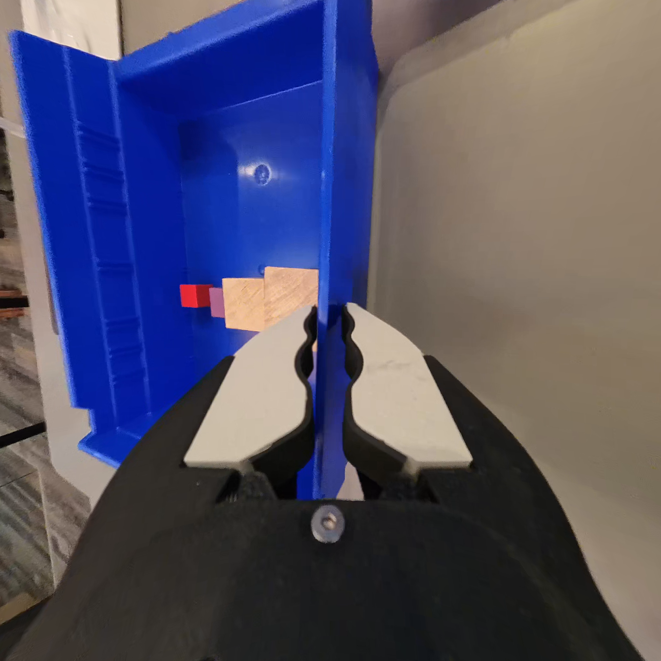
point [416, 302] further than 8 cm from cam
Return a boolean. true
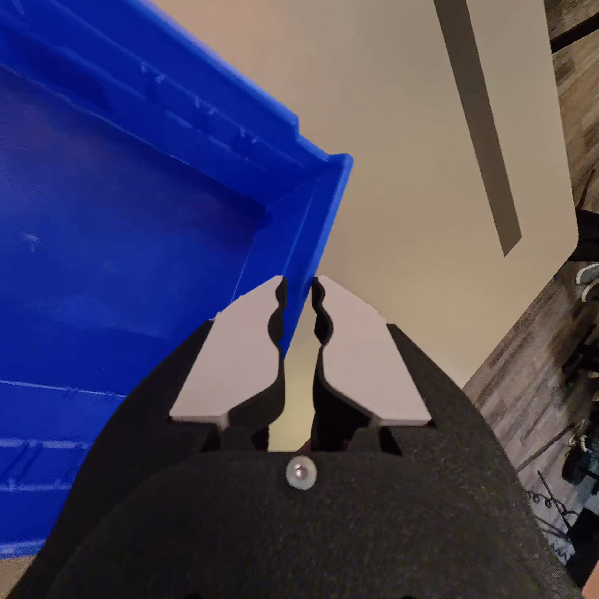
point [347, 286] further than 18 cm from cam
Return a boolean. true
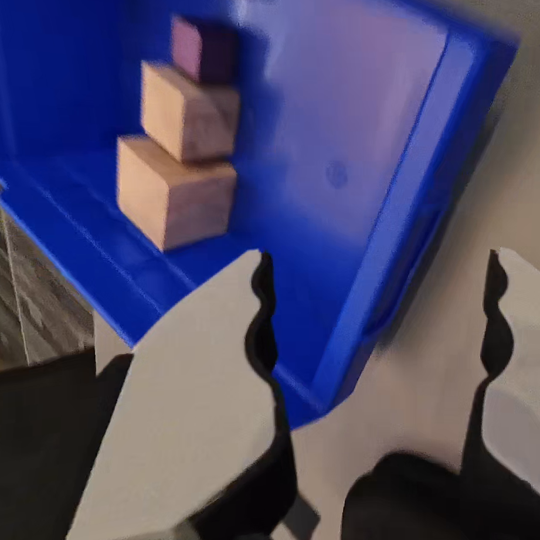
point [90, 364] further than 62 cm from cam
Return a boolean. true
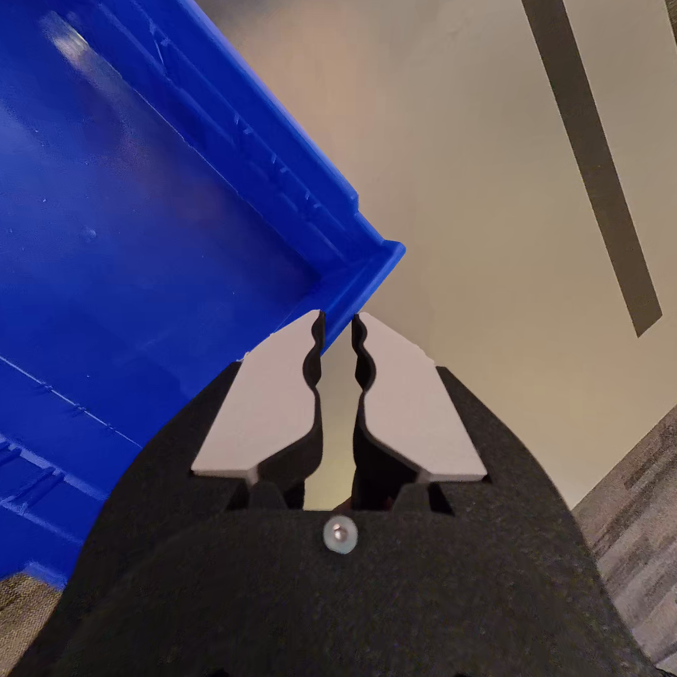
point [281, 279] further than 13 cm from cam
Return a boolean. true
